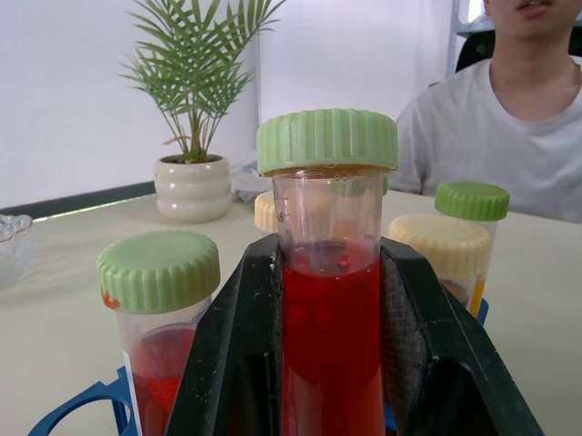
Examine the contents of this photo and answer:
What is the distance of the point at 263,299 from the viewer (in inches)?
2.58

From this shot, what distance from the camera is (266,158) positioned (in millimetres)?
79

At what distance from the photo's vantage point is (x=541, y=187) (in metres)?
0.665

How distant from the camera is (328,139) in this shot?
0.235 ft

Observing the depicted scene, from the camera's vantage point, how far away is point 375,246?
83 millimetres

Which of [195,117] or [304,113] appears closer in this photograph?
[304,113]

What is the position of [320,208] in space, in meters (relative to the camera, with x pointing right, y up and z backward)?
(0.006, 0.002, -0.080)

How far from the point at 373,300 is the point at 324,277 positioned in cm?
1.3

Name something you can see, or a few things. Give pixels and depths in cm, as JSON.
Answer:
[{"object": "tube", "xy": [329, 317], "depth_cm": 8.0}]

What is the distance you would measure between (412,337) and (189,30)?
0.414m

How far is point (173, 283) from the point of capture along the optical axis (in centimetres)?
10.2

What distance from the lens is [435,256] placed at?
0.139 meters

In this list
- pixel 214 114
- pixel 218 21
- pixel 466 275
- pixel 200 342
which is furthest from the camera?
pixel 214 114

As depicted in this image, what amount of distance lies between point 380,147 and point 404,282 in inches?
1.10

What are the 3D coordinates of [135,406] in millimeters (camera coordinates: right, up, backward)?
(-52, -62, -119)

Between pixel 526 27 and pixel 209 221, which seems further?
pixel 526 27

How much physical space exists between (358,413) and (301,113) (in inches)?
2.74

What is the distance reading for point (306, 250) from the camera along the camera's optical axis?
8.2 cm
